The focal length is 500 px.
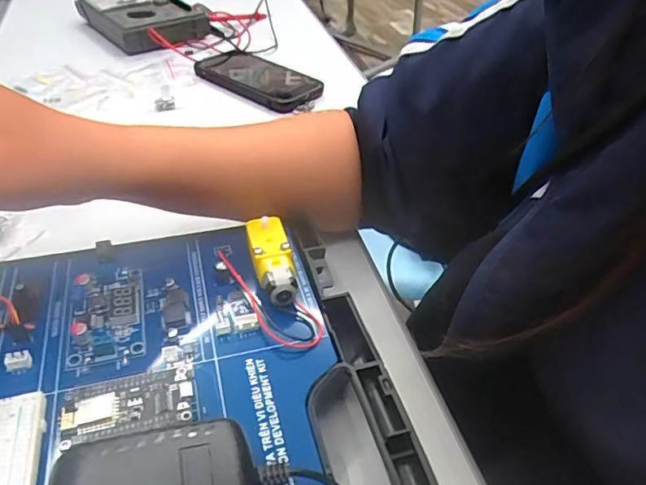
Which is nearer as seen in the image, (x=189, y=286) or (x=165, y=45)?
(x=189, y=286)

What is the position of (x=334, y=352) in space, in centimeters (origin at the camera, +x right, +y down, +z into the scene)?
(0.7, 6.2, 28.0)

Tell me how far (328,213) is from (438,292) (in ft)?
0.338

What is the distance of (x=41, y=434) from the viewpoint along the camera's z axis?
0.232 metres

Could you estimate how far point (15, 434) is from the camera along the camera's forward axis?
226 mm

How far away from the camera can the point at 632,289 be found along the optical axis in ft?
0.679

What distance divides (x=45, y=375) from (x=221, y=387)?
92mm

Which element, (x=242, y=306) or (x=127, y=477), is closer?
(x=127, y=477)

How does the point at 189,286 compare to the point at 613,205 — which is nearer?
the point at 613,205

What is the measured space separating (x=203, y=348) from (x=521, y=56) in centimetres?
22.1

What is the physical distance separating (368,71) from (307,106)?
1134 millimetres

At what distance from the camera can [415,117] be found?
296 mm

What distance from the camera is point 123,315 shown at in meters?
0.281

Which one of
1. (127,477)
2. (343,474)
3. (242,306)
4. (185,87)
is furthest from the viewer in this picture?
(185,87)

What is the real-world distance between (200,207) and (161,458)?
166 mm

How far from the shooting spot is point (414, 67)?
304 millimetres

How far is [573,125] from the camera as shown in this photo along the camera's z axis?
224mm

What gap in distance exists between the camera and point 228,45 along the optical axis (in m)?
0.649

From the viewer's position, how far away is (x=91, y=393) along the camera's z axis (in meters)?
0.240

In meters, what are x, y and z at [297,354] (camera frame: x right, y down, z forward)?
(-0.014, 0.062, 0.278)

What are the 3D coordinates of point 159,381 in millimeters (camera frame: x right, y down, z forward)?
(-80, 68, 246)

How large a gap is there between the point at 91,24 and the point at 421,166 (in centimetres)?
59.2

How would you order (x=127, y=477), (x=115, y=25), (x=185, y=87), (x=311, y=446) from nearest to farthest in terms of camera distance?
(x=127, y=477)
(x=311, y=446)
(x=185, y=87)
(x=115, y=25)
